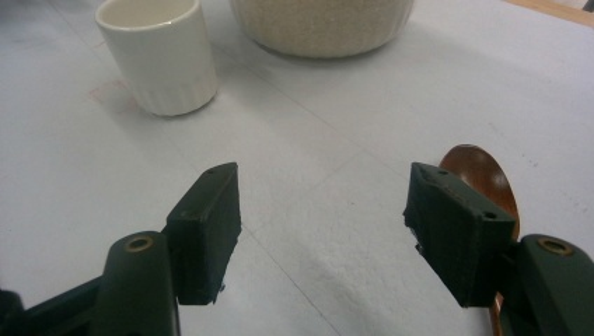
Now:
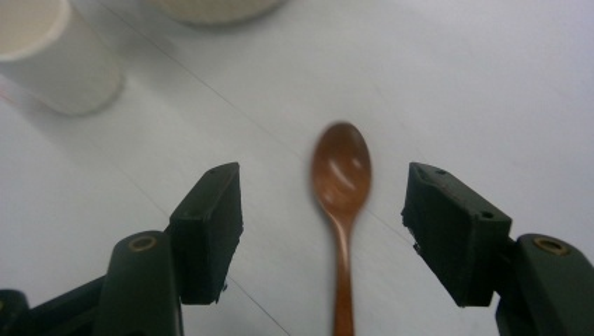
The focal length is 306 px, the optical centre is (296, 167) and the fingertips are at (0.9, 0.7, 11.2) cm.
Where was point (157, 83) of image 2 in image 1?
[250, 100]
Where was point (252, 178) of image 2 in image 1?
[343, 188]
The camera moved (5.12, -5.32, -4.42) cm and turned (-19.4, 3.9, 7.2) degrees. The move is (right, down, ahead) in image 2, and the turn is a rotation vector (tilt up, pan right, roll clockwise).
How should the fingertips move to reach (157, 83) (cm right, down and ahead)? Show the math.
Same point in image 1: (250, 100)
Lens distortion: small
Without the rotation = (250, 100) rotated by (19.4, -3.9, -7.2) degrees = (203, -15)
Parallax in y = -15 - 83 = -98 px
Pixels from centre = -15 - 167 = -182 px
Depth = (focal length * move down - pixels from centre * move ahead) / parallax = (306 * (-5.32) - (-182) * (-4.42)) / (-98) = (-1627.92 - 804.44) / (-98) = -2432.36 / (-98) = 24.8 cm
Right of the camera = (x - centre x) * depth / focal length = (157 - 296) * 24.8 / 306 = -11.3 cm
Down from the camera = (y - centre y) * depth / focal length = (83 - 167) * 24.8 / 306 = -6.8 cm
From the fingertips = (right, down, depth) - fingertips = (-11.3, -6.8, 24.8) - (0.9, 0.7, 11.2) = (-12.2, -7.5, 13.6) cm
Between the fingers? no
